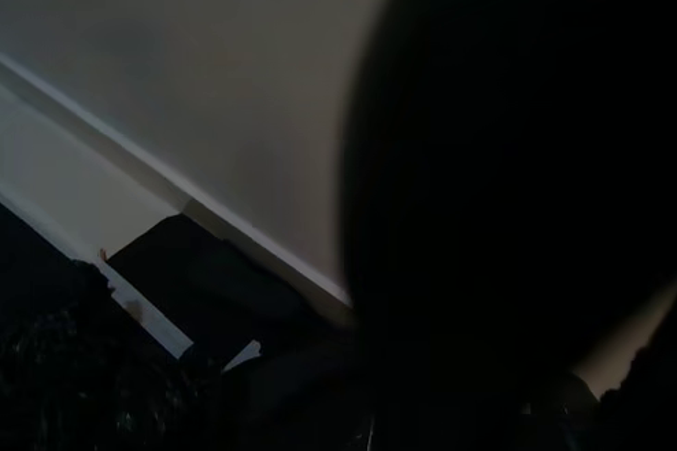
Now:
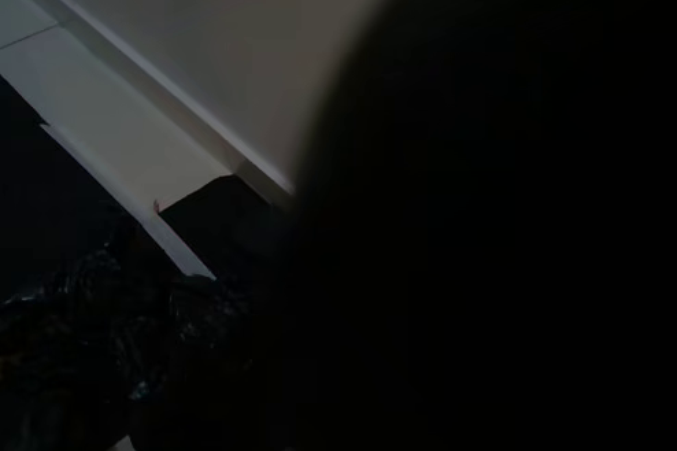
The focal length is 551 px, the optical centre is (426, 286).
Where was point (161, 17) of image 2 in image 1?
[90, 63]
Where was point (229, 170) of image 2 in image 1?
[177, 210]
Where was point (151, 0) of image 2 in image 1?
[78, 47]
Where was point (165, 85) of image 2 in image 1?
[102, 131]
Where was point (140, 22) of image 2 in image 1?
[70, 70]
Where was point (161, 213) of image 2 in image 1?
[108, 260]
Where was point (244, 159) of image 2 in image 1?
[191, 199]
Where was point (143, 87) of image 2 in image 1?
[80, 134]
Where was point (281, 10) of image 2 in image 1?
[209, 48]
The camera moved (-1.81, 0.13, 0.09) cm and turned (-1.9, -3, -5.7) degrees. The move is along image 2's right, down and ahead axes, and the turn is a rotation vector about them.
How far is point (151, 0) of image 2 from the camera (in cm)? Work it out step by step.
Match in image 1: (78, 47)
Lens distortion: small
Corrected for the turn = (78, 47) rotated by (1.9, 3, 5.7) degrees = (138, 1)
Disparity in x = 138 − 151 = -13 px
Pixels from centre = 138 − 426 = -288 px
Depth = (focal length × move right − pixels from centre × move ahead) / disparity = (551 × (-1.81) − (-288) × 0.09) / (-13) = (-997.31 − (-25.92)) / (-13) = -971.39 / (-13) = 74.7 cm
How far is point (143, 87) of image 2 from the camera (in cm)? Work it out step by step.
Match in image 1: (80, 134)
Lens distortion: small
Corrected for the turn = (80, 134) rotated by (1.9, 3, 5.7) degrees = (133, 87)
Disparity in x = 133 − 143 = -10 px
Pixels from centre = 133 − 426 = -293 px
Depth = (focal length × move right − pixels from centre × move ahead) / disparity = (551 × (-1.81) − (-293) × 0.09) / (-10) = (-997.31 − (-26.37)) / (-10) = -970.94 / (-10) = 97.1 cm
